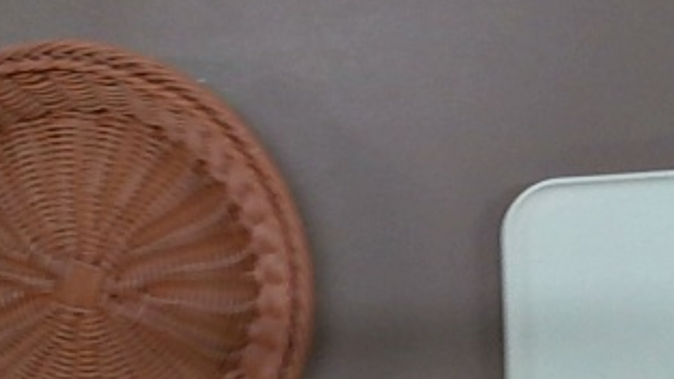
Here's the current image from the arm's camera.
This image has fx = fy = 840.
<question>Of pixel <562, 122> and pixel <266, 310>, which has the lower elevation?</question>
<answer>pixel <562, 122></answer>
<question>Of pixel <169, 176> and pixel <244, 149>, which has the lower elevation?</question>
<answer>pixel <169, 176></answer>
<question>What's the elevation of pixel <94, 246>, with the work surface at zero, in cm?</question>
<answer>1.6 cm</answer>
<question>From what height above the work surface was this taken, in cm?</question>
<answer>53.6 cm</answer>
